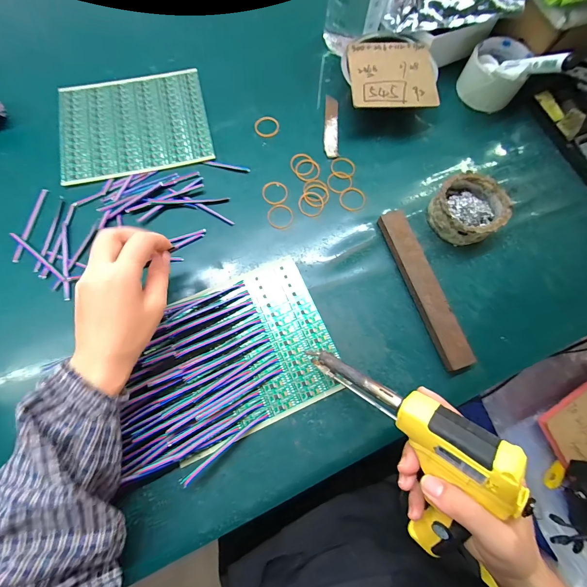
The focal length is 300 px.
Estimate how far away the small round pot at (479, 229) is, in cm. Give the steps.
Edge pixels: (426, 209), (512, 209)
Physical size ≈ 10.7 cm
Size in pixels = 512 − 426 = 86 px
Depth = focal length × physical size ÷ size in pixels = 300 × 10.7 ÷ 86 = 37.3 cm
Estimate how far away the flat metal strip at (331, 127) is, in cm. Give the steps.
Edge pixels: (330, 96), (331, 158)
Physical size ≈ 8.8 cm
Size in pixels = √((331 − 330)² + (158 − 96)²) = 62 px
Depth = focal length × physical size ÷ size in pixels = 300 × 8.8 ÷ 62 = 42.6 cm
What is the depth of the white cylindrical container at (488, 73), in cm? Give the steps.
Edge pixels: (514, 39), (474, 110)
Physical size ≈ 11.9 cm
Size in pixels = √((514 − 474)² + (110 − 39)²) = 81 px
Depth = focal length × physical size ÷ size in pixels = 300 × 11.9 ÷ 81 = 44.1 cm
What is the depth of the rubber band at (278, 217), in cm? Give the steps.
Edge pixels: (267, 217), (293, 217)
Physical size ≈ 3.4 cm
Size in pixels = 293 − 267 = 26 px
Depth = focal length × physical size ÷ size in pixels = 300 × 3.4 ÷ 26 = 39.2 cm
